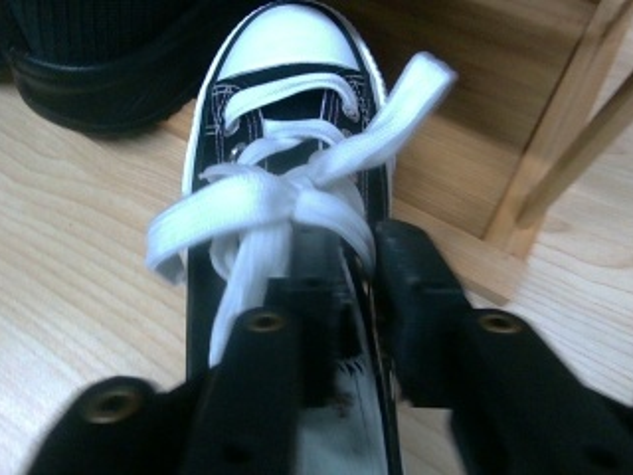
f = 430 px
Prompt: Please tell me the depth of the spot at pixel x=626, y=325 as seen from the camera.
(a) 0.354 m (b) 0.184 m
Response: (b)

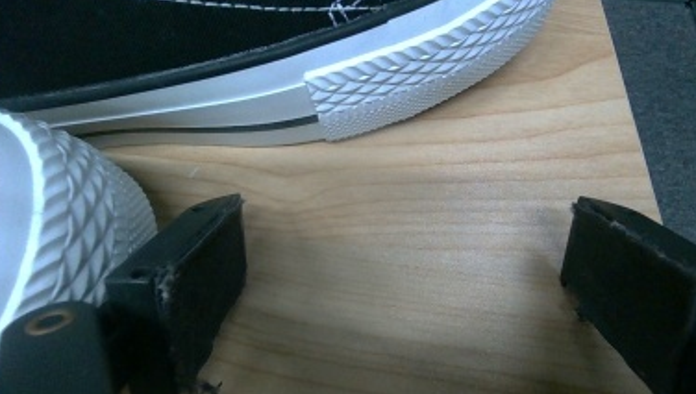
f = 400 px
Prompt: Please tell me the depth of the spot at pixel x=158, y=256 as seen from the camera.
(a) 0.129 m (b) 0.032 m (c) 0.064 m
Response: (c)

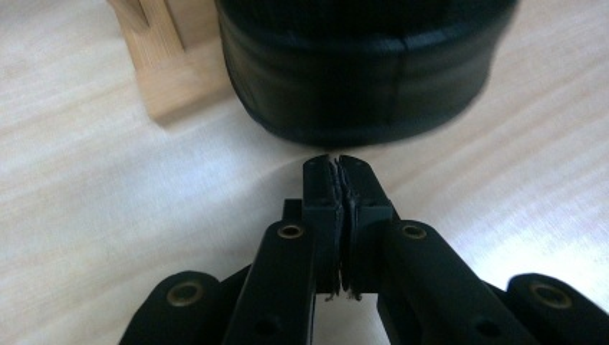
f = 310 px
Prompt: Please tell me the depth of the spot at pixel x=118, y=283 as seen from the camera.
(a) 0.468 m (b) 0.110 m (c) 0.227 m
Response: (b)

